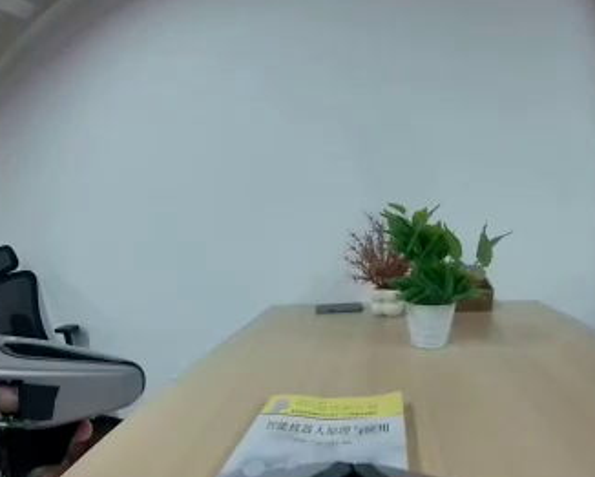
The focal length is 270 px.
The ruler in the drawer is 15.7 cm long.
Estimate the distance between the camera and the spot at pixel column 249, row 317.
It's 42.3 inches away.
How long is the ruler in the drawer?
The ruler in the drawer is 15.7 cm long.
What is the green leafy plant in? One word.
Pot
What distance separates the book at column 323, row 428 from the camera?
The depth is 10.5 inches.
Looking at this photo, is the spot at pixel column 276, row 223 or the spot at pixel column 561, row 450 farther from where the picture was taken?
The spot at pixel column 276, row 223 is the farther one.
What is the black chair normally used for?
It is normally used for sitting on.
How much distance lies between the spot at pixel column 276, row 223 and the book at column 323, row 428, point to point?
approx 32.4 inches
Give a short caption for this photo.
Book and potted plants on a table
